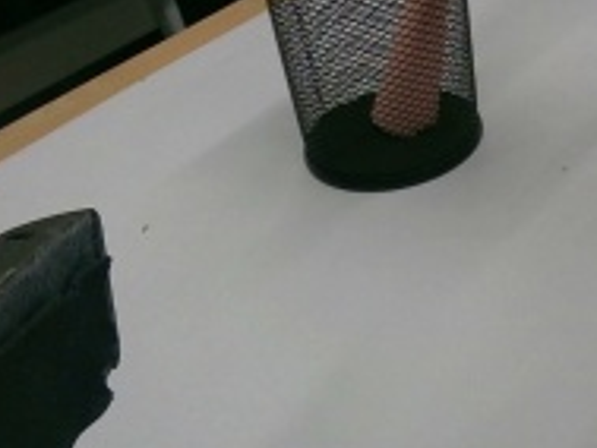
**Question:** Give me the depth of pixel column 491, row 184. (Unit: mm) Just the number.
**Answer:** 279

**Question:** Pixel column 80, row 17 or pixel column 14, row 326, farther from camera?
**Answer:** pixel column 80, row 17

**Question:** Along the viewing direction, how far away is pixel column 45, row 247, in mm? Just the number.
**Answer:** 91

